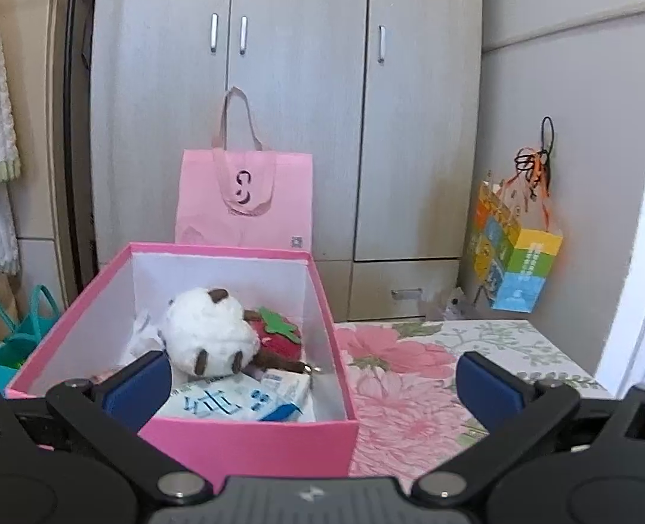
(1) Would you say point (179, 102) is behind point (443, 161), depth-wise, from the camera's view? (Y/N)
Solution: N
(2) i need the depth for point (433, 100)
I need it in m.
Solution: Seen from the camera, point (433, 100) lies at a depth of 1.128 metres.
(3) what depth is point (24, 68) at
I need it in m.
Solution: Point (24, 68) lies at roughly 0.952 metres from the camera.
